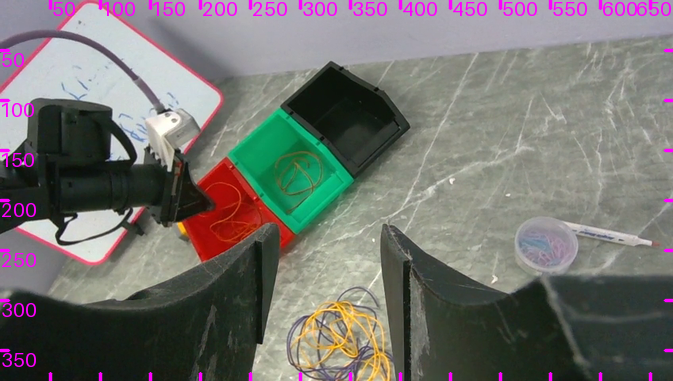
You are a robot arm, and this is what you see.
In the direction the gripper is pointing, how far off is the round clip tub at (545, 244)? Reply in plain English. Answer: 11.2 cm from the fingertips.
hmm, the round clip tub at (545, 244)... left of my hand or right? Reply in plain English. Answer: Right, that's it.
